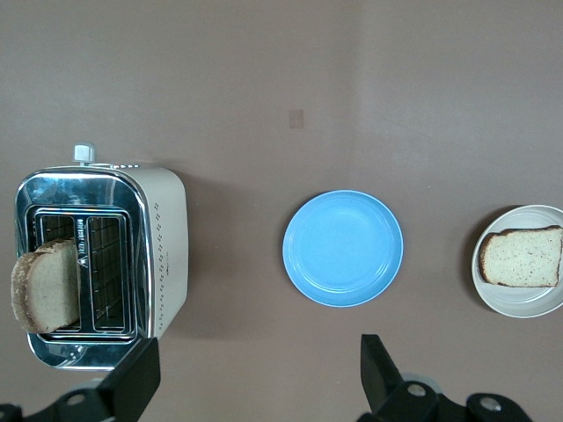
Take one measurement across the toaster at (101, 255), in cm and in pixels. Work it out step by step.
Real span ≈ 25.0 cm
Opposite edges: (101, 163), (101, 369)
Span in the image = 369 - 163 = 206 px
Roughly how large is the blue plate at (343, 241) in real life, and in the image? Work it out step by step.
Real span ≈ 19.7 cm
Opposite edges: (282, 248), (402, 248)
Span in the image = 402 - 282 = 120 px
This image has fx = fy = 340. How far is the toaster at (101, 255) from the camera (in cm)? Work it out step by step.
Depth = focal length × real span / span in the image = 340 × 25.0 / 206 = 41.3 cm
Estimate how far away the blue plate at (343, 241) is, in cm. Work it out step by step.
Depth = focal length × real span / span in the image = 340 × 19.7 / 120 = 55.8 cm
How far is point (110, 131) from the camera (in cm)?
54.5
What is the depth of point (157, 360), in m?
0.151
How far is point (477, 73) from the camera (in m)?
0.545
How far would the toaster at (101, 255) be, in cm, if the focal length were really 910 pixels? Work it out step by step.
Depth = focal length × real span / span in the image = 910 × 25.0 / 206 = 110.4 cm
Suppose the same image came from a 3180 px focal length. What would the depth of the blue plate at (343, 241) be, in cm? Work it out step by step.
Depth = focal length × real span / span in the image = 3180 × 19.7 / 120 = 522.0 cm
